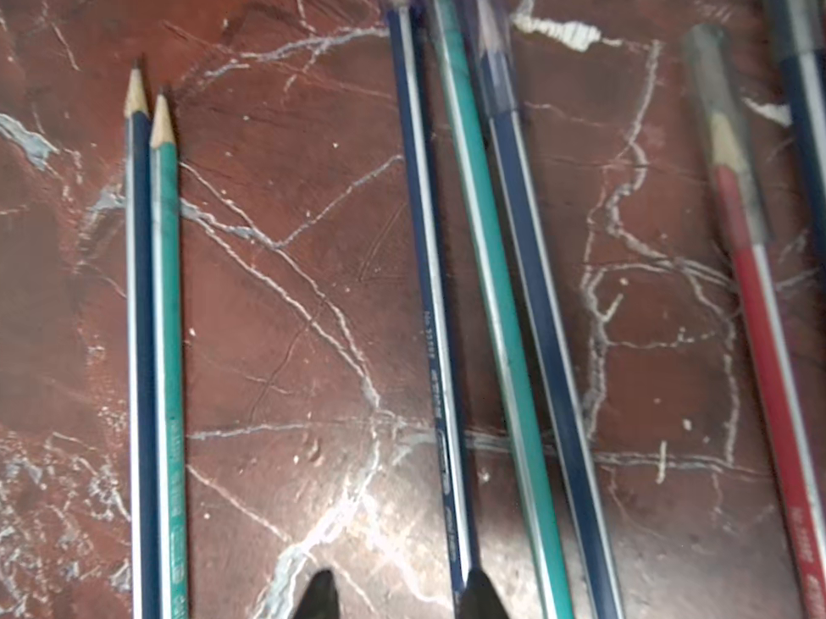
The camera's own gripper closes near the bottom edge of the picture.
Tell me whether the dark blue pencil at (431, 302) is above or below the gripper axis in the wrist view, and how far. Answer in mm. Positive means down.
-18
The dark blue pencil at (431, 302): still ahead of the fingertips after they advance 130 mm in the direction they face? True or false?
False.
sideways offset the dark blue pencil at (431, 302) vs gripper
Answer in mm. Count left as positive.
-8
